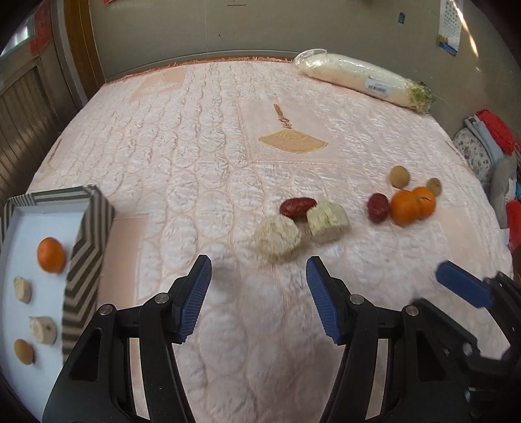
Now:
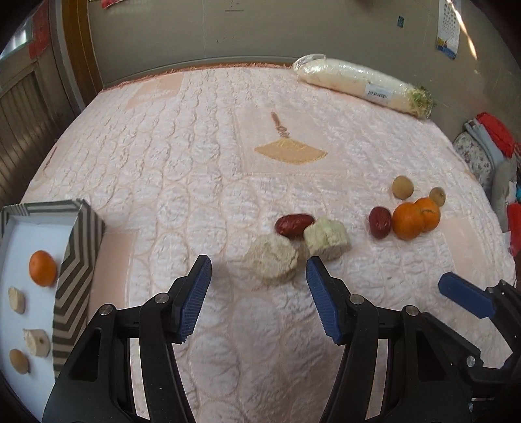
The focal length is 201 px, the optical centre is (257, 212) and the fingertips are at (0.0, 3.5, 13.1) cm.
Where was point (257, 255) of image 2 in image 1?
[264, 235]
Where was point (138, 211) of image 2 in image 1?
[148, 196]
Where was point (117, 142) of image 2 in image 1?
[124, 133]
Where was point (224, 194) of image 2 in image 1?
[230, 180]
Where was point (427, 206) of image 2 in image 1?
[423, 194]
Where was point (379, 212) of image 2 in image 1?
[377, 199]
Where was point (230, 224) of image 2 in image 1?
[237, 207]
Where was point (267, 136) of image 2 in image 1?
[271, 127]
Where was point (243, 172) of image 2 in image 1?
[248, 160]
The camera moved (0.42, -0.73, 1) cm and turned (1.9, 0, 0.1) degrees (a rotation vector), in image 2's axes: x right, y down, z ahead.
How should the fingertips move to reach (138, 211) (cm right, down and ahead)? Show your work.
Match in image 1: (148, 196)
Lens distortion: too large to triangulate
Depth by eye ~ 14.9 cm
Right of the camera ~ -10.1 cm
Down from the camera ~ -0.1 cm
Offset = (right, down, depth) - fingertips = (-10.1, -0.1, 14.9) - (0.0, 3.5, 13.1) = (-10.1, -3.6, 1.8) cm
Between the fingers? no
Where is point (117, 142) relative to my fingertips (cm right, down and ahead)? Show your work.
Match in image 1: (124, 133)
Lens distortion: too large to triangulate
Depth by eye ~ 20.5 cm
Right of the camera ~ -18.4 cm
Down from the camera ~ -9.3 cm
Offset = (right, down, depth) - fingertips = (-18.4, -9.3, 20.5) - (0.0, 3.5, 13.1) = (-18.4, -12.8, 7.4) cm
Between the fingers? no
